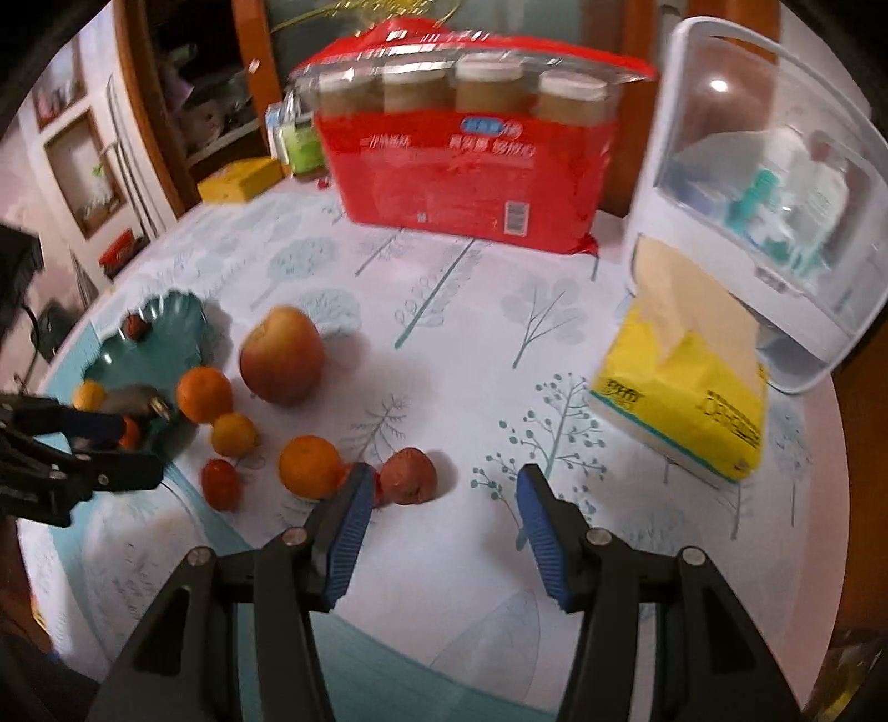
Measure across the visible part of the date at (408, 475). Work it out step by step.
True size: about 3.2 cm
Edges: (408, 448), (408, 504)
Size in pixels = 504 - 448 = 56 px
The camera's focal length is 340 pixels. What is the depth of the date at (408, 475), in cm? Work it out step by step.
Depth = focal length * true size / size in pixels = 340 * 3.2 / 56 = 19.4 cm
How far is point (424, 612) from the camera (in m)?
0.16
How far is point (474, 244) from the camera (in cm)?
33.4
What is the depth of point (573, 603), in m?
0.06
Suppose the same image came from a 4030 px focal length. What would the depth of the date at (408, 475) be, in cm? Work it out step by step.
Depth = focal length * true size / size in pixels = 4030 * 3.2 / 56 = 230.3 cm
